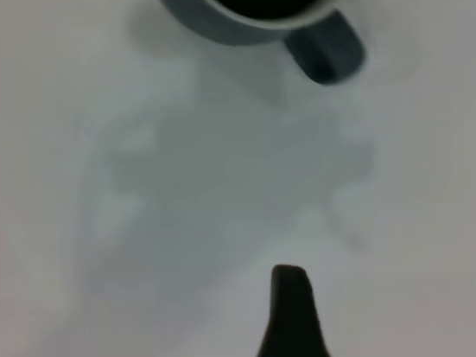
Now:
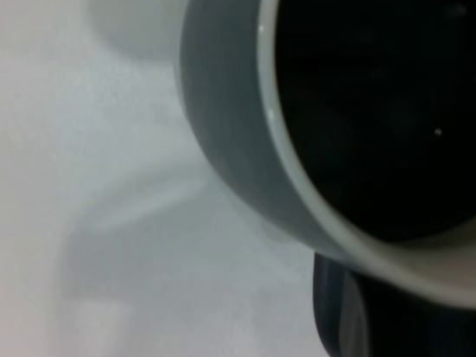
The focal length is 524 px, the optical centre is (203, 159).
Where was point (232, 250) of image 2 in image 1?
out of view
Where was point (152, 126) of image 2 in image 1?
out of view
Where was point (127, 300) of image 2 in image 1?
out of view
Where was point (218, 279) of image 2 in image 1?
out of view
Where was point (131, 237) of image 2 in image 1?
out of view
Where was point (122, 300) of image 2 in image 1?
out of view
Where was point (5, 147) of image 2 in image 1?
out of view
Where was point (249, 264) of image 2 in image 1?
out of view
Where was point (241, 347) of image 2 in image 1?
out of view
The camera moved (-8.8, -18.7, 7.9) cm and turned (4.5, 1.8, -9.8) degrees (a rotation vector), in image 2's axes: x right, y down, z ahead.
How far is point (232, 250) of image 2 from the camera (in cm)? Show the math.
Match in image 1: out of view, so can't triangulate
Depth by eye: about 19.4 cm
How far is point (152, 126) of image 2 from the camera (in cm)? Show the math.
Match in image 1: out of view, so can't triangulate
Depth by eye: about 18.1 cm
